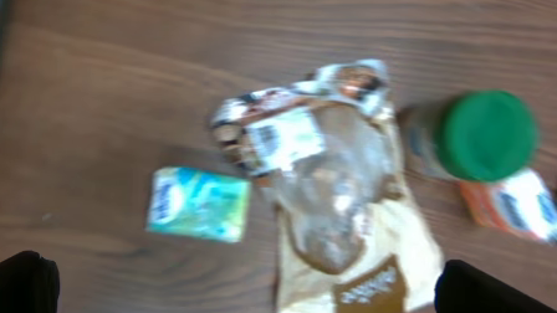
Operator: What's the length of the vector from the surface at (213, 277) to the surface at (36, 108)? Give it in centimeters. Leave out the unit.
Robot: 21.1
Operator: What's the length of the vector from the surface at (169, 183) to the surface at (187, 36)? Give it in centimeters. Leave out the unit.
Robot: 13.0
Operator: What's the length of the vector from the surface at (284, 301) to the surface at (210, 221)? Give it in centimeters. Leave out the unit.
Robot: 9.0
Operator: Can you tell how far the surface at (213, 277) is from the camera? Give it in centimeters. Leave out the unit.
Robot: 35.2
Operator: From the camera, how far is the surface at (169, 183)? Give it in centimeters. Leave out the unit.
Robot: 31.5
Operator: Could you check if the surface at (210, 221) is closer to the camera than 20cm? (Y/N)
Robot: N
